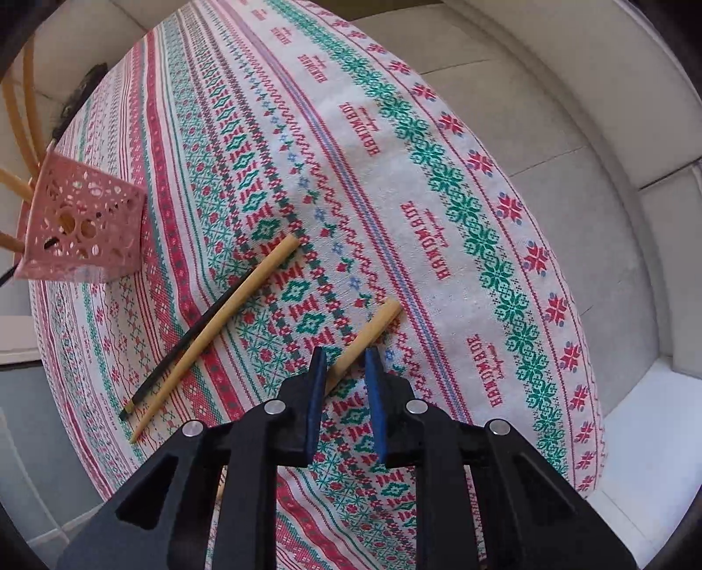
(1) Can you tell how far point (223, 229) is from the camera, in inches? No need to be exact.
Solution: 5 inches
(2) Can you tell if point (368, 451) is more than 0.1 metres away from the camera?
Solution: yes
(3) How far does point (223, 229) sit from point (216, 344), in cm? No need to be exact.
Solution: 6 centimetres
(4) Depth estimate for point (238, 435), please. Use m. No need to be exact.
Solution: 0.06 metres
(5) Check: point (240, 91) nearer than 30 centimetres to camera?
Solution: yes
